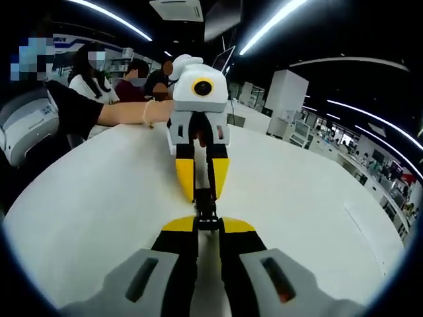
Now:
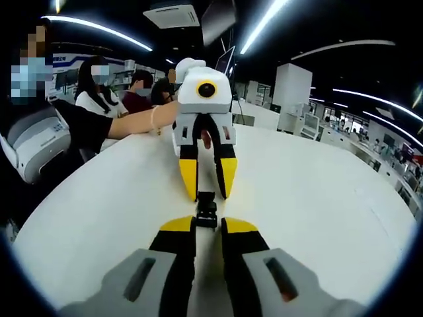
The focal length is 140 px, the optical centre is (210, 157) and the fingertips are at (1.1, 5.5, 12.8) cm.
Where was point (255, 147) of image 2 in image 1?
[245, 149]
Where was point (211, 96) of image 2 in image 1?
[207, 95]
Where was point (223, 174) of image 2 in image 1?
[214, 174]
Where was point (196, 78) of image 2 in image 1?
[193, 75]
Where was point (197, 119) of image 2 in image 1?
[192, 118]
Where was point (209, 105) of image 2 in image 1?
[205, 104]
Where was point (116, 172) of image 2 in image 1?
[105, 162]
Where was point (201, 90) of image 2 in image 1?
[198, 88]
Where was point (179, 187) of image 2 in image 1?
[174, 186]
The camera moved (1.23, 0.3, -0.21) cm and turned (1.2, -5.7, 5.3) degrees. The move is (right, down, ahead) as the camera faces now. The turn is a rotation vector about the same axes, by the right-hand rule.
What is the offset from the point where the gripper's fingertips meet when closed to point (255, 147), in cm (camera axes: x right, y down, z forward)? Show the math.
Match in image 1: (245, 149)
Lens distortion: small
With the camera's turn undone = (245, 149) rotated by (-1.2, 5.7, -5.3) degrees = (259, 148)
Parallax in x = 259 − 255 = 4 px, too small to triangulate
Depth by eye ≈ 35.6 cm
Right of the camera ≈ 11.8 cm
Down from the camera ≈ -2.7 cm
Offset = (right, down, depth) − fingertips = (11.8, -2.7, 35.6) − (1.1, 5.5, 12.8) = (10.7, -8.2, 22.8) cm
Between the fingers? no
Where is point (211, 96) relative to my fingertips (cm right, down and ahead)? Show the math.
Match in image 1: (207, 95)
Lens distortion: small
With the camera's turn undone = (207, 95) rotated by (-1.2, 5.7, -5.3) degrees = (215, 98)
Parallax in x = 215 − 211 = 4 px, too small to triangulate
Depth by eye ≈ 15.0 cm
Right of the camera ≈ 0.0 cm
Down from the camera ≈ -7.0 cm
Offset = (right, down, depth) − fingertips = (0.0, -7.0, 15.0) − (1.1, 5.5, 12.8) = (-1.1, -12.5, 2.2) cm
Between the fingers? no
